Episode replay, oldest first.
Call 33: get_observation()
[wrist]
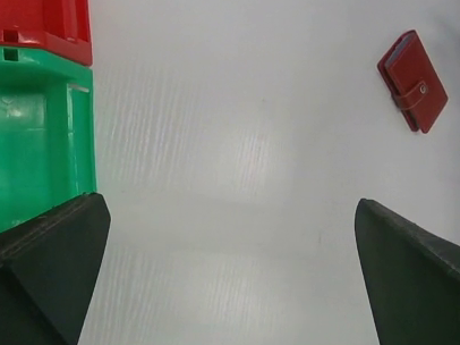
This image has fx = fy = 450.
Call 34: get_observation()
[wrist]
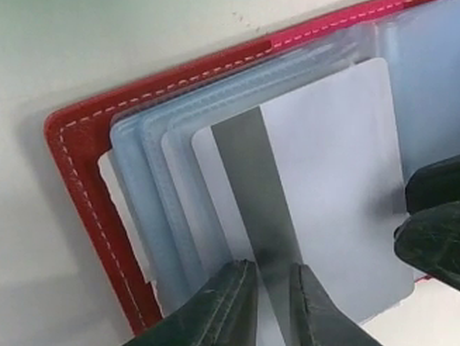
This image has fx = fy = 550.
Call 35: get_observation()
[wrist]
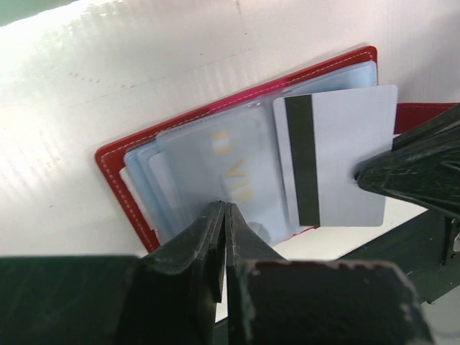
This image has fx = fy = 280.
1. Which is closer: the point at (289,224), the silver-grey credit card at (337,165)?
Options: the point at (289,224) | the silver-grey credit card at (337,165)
the silver-grey credit card at (337,165)
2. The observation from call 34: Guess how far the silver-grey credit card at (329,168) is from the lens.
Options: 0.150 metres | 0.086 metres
0.150 metres
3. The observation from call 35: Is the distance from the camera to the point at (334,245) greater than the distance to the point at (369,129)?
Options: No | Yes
Yes
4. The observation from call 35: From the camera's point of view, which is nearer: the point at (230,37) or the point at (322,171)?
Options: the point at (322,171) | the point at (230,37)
the point at (230,37)
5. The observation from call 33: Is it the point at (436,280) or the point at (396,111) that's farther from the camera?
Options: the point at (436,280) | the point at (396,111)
the point at (396,111)
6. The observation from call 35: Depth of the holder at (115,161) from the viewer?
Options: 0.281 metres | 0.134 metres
0.134 metres
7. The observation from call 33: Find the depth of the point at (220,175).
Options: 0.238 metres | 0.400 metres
0.400 metres
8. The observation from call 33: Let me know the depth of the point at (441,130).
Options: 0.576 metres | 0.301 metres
0.576 metres
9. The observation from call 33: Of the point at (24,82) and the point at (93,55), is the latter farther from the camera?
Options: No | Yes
Yes
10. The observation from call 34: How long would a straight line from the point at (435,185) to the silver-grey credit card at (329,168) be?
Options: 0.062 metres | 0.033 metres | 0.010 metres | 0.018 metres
0.033 metres
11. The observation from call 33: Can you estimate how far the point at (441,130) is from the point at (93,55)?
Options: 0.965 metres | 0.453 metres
0.453 metres
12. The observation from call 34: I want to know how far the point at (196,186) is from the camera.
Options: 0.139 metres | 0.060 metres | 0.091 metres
0.139 metres
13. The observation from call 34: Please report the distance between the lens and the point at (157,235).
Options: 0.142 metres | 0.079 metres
0.142 metres
